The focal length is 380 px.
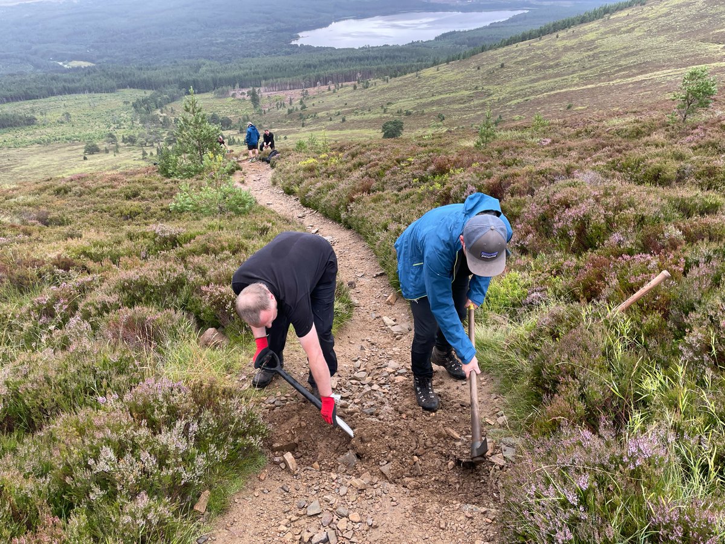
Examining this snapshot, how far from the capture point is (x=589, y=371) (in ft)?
11.2

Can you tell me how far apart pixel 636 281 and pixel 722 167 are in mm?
6583

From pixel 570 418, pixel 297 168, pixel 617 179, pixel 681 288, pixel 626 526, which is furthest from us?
pixel 297 168

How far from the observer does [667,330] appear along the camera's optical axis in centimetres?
374

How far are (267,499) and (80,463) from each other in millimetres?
1472

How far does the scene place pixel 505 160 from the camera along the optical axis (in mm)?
12359

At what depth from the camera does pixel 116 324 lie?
16.9 feet

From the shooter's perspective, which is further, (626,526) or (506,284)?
(506,284)

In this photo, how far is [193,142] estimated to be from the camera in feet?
61.2

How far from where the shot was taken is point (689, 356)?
331 cm

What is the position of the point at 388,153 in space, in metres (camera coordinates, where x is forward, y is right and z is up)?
(16.62, 1.14, 5.13)

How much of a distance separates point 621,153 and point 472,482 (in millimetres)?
13120

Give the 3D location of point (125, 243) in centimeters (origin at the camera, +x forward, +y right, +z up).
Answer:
(866, -535, 65)

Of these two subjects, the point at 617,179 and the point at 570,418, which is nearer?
the point at 570,418

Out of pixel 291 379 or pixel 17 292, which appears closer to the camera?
pixel 291 379

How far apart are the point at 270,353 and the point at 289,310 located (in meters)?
0.80

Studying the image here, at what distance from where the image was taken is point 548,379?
371 centimetres

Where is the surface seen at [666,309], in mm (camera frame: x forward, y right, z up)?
(3963, 3141, -384)

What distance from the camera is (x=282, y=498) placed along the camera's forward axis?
335cm

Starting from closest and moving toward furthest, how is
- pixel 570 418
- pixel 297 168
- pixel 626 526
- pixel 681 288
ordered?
pixel 626 526 < pixel 570 418 < pixel 681 288 < pixel 297 168

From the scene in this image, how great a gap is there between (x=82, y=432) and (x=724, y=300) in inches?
232

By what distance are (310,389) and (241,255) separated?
12.0ft

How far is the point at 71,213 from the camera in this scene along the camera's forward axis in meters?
15.3
